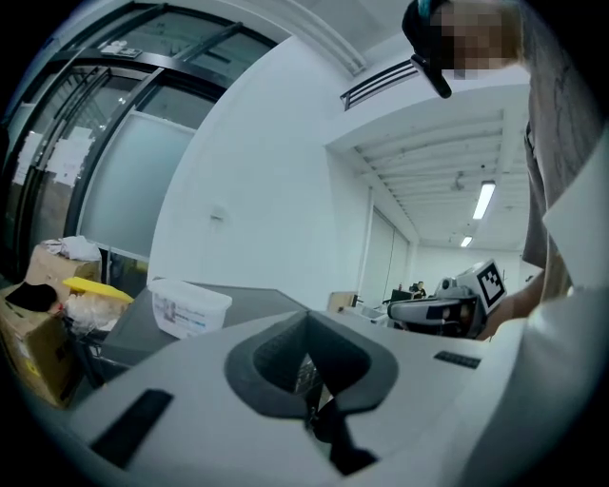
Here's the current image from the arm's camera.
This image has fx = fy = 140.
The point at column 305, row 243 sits 138 cm from the camera.
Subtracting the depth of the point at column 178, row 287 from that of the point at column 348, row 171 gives 155 cm.
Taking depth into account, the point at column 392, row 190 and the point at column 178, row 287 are 309 cm apart.
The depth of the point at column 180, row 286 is 22 cm.
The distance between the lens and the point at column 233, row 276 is 99 cm.
